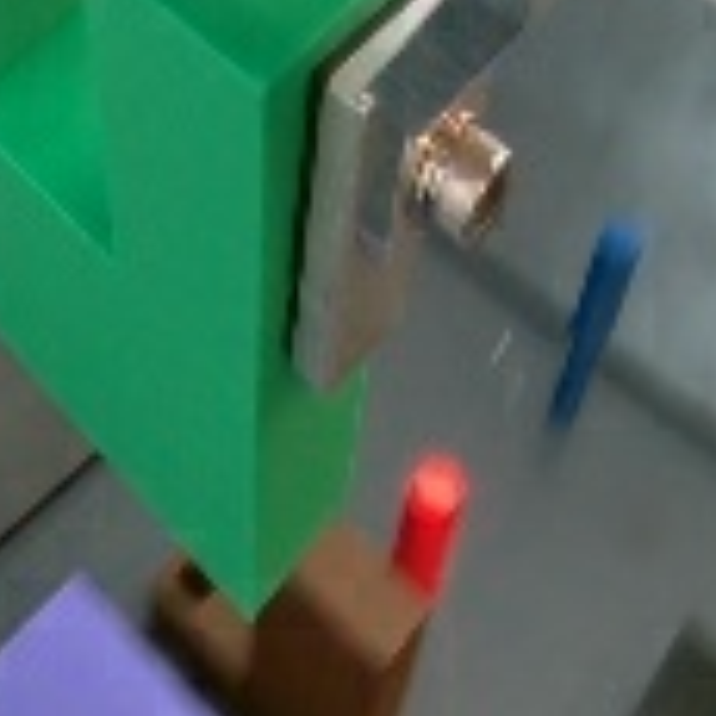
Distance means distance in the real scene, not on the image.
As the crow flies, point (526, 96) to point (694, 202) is 5 inches.
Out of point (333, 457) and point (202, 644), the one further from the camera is point (202, 644).
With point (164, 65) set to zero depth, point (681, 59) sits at 21 inches.
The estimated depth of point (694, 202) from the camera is 25 inches.
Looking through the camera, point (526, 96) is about 27 inches away.
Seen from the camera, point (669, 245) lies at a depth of 25 inches.
